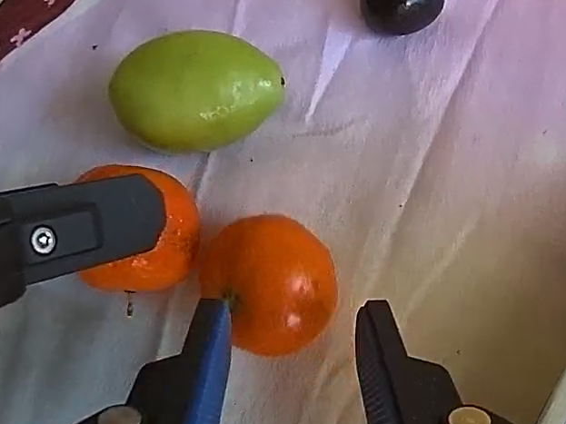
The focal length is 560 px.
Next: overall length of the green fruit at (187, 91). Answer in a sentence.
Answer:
Measured end to end, the green fruit at (187, 91) is approximately 5.4 cm.
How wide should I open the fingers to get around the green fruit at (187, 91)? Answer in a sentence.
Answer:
The real width of the green fruit at (187, 91) is roughly 3.6 cm.
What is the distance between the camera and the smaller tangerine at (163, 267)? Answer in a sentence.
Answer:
The distance from the camera to the smaller tangerine at (163, 267) is 14.6 cm.
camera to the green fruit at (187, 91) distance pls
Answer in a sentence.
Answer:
The range from the camera to the green fruit at (187, 91) is 15.9 cm.
